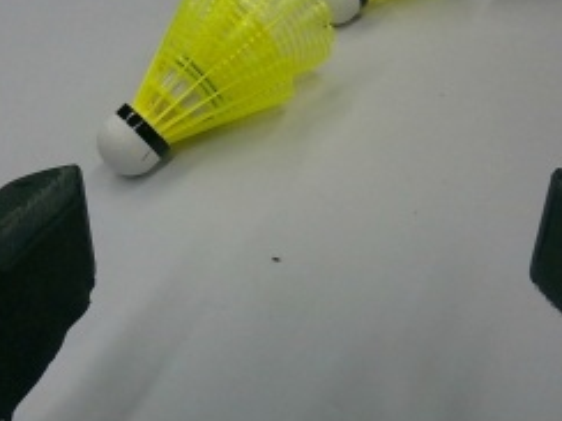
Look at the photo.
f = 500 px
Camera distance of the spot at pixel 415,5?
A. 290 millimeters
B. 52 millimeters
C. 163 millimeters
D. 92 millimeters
A
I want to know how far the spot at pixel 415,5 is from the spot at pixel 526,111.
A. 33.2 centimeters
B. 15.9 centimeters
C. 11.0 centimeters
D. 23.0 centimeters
C
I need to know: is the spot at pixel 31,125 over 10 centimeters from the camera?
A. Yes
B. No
A
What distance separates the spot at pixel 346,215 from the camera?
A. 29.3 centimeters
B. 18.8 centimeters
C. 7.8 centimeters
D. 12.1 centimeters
B
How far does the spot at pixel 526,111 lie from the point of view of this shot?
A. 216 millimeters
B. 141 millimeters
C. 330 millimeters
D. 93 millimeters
A
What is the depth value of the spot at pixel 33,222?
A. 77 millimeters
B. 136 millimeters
A
